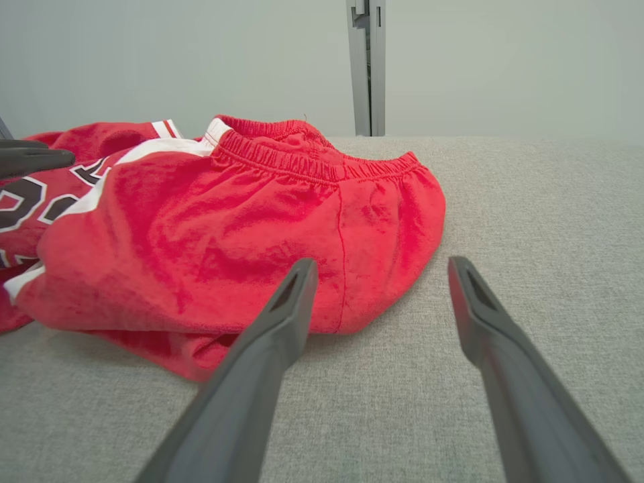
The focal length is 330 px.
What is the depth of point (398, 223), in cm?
23.2
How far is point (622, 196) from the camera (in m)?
0.318
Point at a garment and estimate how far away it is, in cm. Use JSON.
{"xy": [169, 252], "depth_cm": 18.4}
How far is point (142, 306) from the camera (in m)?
0.161
